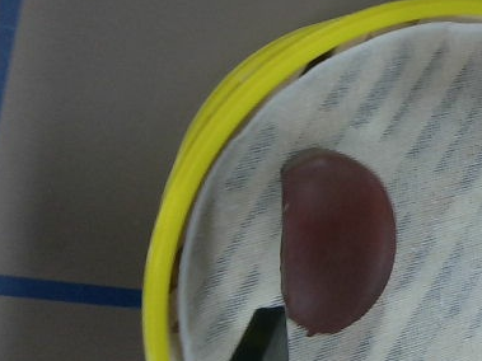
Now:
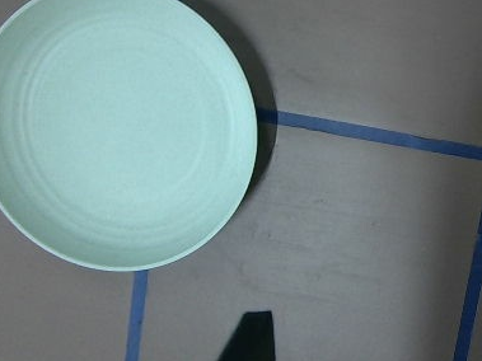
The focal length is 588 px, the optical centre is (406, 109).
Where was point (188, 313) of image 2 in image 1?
out of view
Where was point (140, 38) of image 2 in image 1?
out of view
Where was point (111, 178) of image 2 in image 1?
out of view
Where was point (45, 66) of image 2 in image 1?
out of view
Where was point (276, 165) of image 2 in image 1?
out of view
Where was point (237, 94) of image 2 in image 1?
out of view
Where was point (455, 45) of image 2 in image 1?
out of view
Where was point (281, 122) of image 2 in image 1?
out of view
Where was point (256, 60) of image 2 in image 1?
out of view
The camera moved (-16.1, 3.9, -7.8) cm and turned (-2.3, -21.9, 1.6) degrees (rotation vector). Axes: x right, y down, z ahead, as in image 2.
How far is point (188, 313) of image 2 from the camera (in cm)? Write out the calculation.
In image 1: out of view, so can't triangulate
Estimated depth ≈ 43.8 cm
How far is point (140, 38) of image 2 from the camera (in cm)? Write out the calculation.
In image 1: out of view, so can't triangulate
Estimated depth ≈ 41.4 cm
